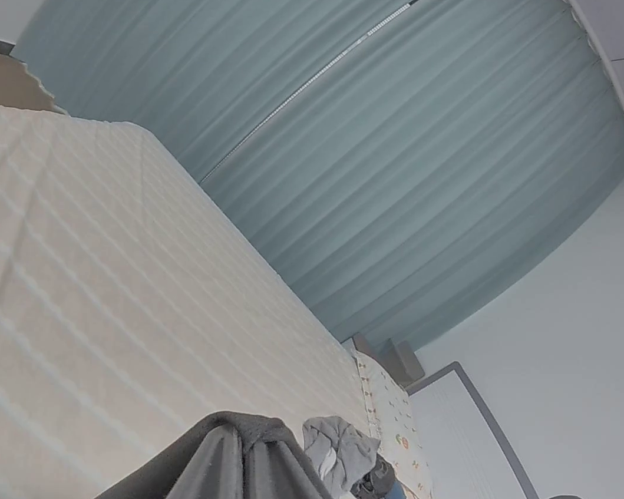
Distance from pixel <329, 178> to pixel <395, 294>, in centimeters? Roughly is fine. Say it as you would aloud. Eighty centimetres.
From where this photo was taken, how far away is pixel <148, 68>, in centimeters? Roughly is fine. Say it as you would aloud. One hundred thirty-nine centimetres.
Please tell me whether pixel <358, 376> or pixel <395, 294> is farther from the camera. Pixel <395, 294>.
